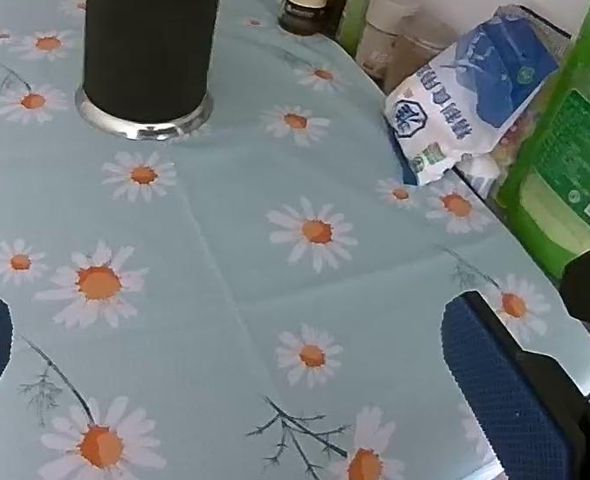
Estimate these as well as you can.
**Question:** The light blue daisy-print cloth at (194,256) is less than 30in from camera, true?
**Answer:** Yes.

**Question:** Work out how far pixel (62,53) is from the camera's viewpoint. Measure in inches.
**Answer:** About 18.5in.

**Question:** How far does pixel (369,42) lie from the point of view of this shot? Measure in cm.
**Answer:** About 53.3cm.

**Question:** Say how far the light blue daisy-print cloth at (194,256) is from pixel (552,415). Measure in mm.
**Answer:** About 287mm.

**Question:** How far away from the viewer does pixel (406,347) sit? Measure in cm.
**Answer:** About 33.3cm.

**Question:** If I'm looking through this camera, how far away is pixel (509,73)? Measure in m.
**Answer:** About 0.403m.

